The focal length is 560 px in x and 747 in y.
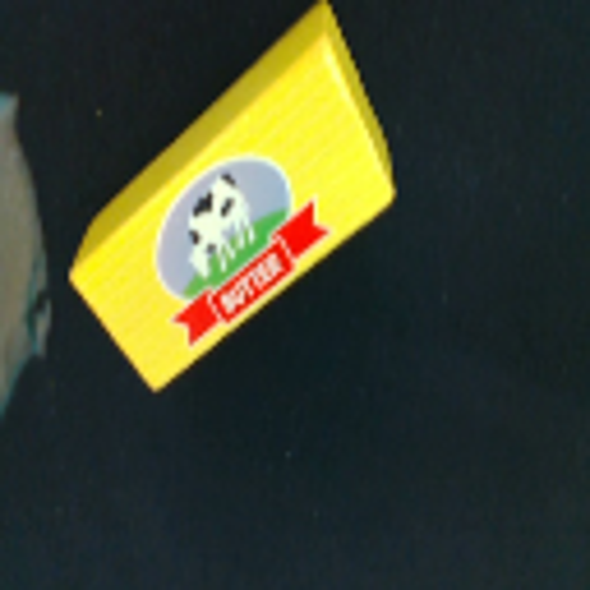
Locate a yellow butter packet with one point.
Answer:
(237, 200)

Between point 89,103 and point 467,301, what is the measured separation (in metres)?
0.10

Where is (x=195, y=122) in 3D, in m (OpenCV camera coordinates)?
(-0.024, -0.033, 0.138)

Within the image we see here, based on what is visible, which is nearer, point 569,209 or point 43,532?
point 569,209

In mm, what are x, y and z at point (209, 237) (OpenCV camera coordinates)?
(-20, -11, 131)

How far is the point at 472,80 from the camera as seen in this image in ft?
0.43

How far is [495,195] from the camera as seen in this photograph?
14.2 cm

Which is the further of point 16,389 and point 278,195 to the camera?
point 16,389

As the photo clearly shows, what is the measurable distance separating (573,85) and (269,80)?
7.2cm

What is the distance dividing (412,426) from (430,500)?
0.02 metres

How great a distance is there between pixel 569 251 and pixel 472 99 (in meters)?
0.04

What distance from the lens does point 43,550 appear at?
0.20m

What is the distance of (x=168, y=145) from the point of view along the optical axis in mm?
144

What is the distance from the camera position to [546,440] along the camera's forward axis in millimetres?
168

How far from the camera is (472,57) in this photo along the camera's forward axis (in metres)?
0.13

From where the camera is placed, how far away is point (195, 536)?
0.20m

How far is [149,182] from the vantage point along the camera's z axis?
0.14 metres

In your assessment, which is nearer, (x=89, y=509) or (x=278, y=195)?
(x=278, y=195)
